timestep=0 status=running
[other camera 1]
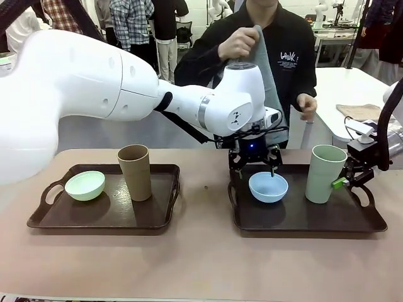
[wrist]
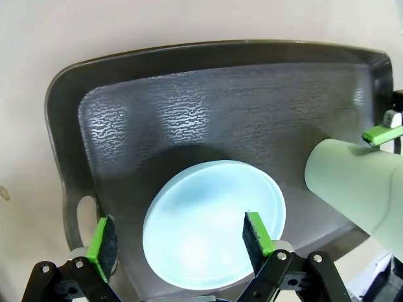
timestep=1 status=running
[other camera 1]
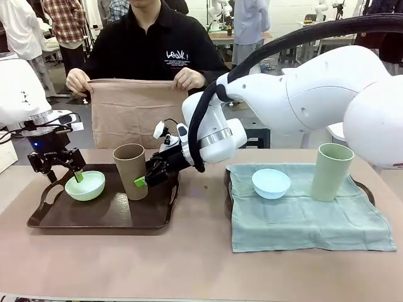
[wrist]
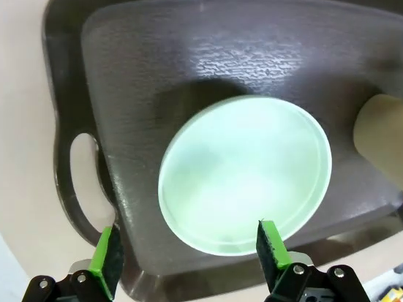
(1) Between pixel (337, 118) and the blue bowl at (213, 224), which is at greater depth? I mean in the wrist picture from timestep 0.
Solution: pixel (337, 118)
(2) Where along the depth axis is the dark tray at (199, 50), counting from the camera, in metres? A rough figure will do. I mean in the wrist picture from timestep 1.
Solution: 0.18
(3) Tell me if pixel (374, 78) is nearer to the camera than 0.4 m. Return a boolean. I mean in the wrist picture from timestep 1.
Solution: True
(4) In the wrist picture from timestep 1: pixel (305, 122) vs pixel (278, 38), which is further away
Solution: pixel (278, 38)
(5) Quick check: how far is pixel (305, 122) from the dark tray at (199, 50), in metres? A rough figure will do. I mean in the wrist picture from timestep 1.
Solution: 0.09
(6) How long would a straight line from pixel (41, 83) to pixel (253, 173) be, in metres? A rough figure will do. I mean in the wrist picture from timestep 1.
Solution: 0.17
